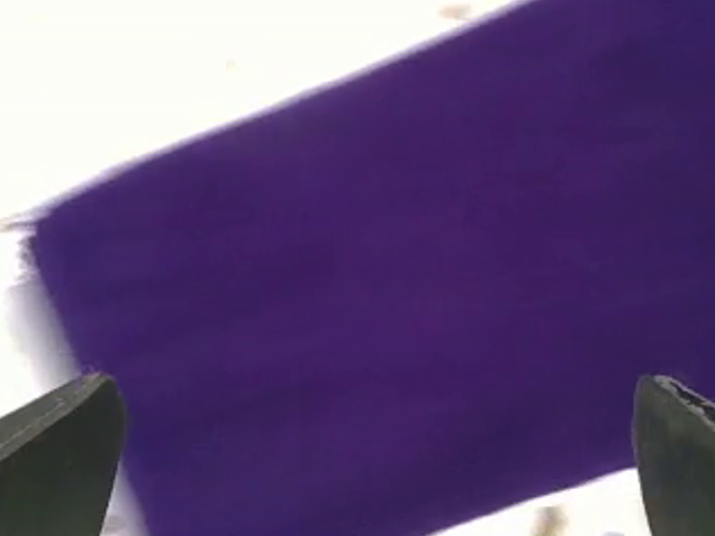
Depth estimate for point 281,530, please. Looks like 11.8 inches.
how far is point 544,227 from point 107,188 in real life It comes to 5.8 inches.
How far away from the viewer does point 512,292 sit? 11.9 inches from the camera.
What's the camera depth reading for point 519,283? Looks like 11.9 inches.
Work out how far point 514,360 is from the camera's viewpoint. Roughly 11.9 inches.
